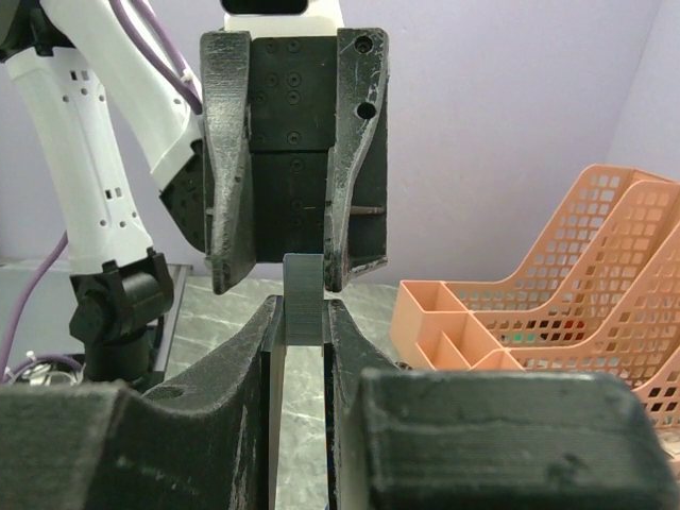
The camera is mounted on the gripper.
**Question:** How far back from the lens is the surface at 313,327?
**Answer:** ~13.9cm

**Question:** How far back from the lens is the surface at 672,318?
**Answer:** ~56.9cm

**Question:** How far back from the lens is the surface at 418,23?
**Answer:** ~68.0cm

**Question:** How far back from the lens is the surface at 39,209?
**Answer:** ~68.2cm

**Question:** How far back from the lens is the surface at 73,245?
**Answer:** ~40.4cm

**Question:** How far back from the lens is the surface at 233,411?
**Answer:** ~6.1cm

